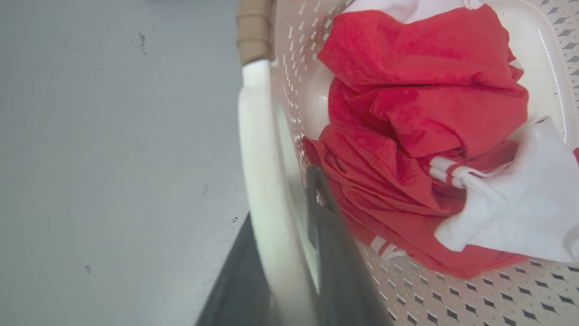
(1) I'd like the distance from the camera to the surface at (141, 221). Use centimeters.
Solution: around 45.3 cm
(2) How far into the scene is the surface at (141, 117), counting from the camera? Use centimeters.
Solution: around 44.8 cm
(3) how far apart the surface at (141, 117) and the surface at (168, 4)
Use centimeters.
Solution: around 21.8 cm
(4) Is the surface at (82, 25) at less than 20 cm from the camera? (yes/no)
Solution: no
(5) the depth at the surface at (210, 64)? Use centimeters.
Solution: around 45.1 cm
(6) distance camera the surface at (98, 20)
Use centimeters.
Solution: around 46.5 cm
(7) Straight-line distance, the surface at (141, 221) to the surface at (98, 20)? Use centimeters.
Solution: around 37.9 cm
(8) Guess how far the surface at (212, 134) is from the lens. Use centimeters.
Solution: around 43.7 cm
